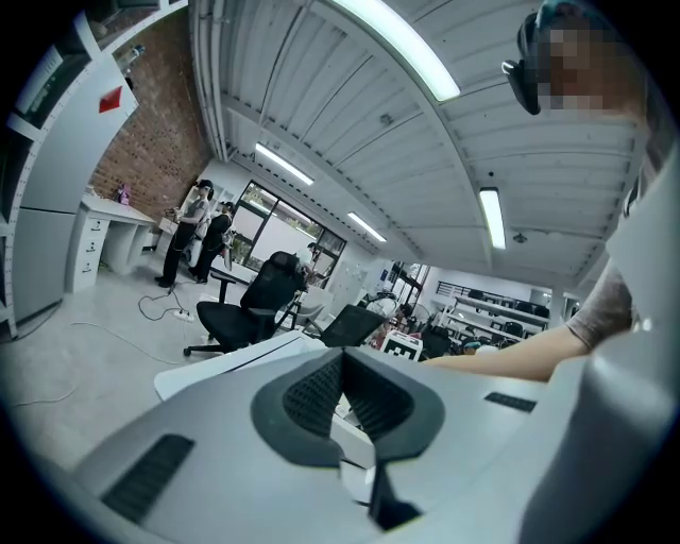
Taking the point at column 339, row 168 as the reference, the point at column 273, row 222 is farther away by 1.29 m.
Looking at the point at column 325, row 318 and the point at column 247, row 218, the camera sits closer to the point at column 325, row 318.
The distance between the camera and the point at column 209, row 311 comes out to 1.00 m.
